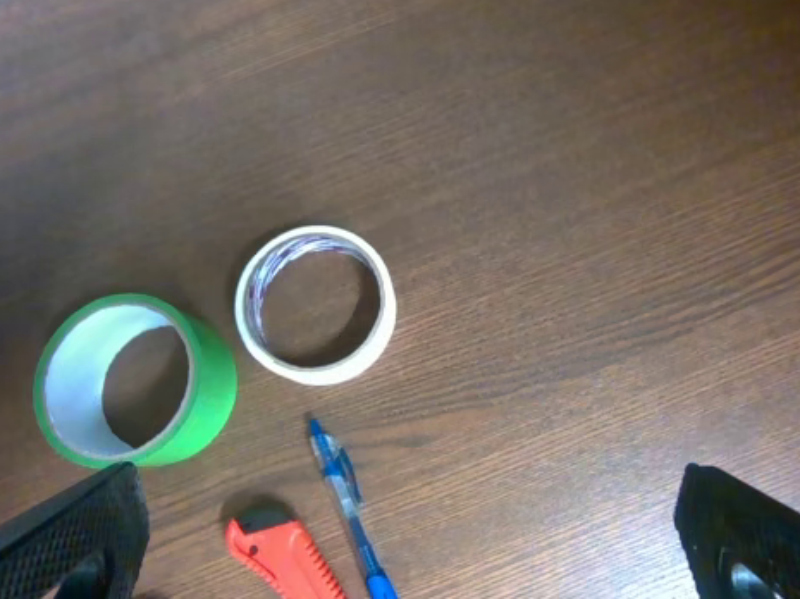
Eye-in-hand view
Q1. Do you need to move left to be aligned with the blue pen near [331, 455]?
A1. Yes

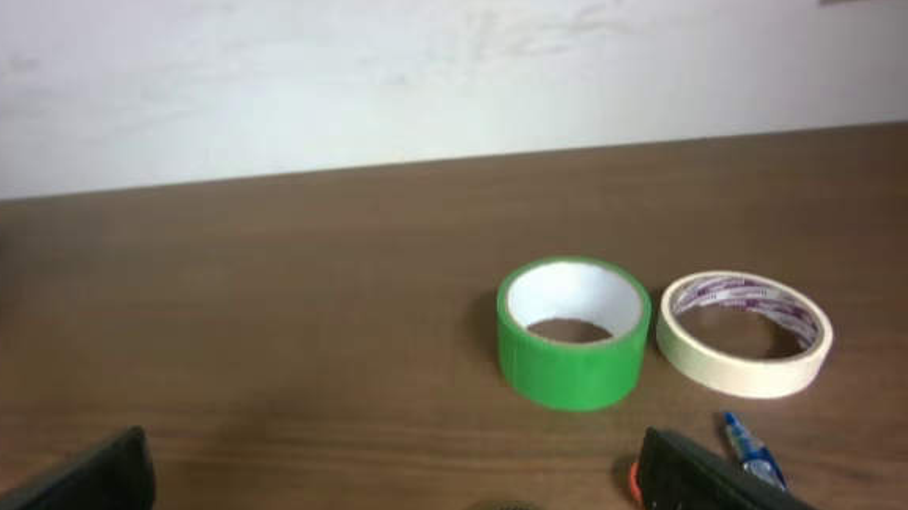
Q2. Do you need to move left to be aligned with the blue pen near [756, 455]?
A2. No

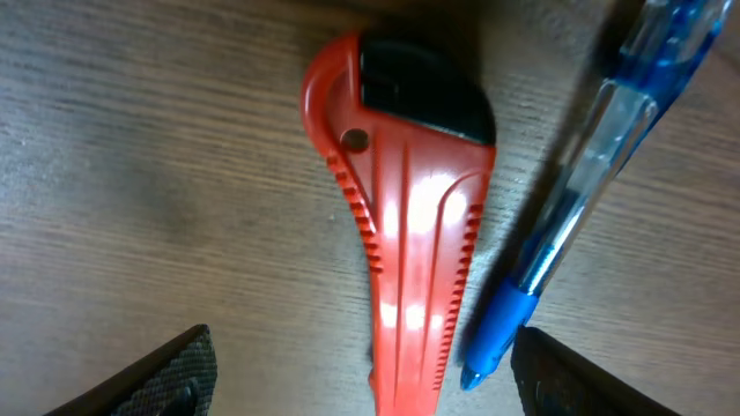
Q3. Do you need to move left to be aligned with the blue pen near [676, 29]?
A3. No

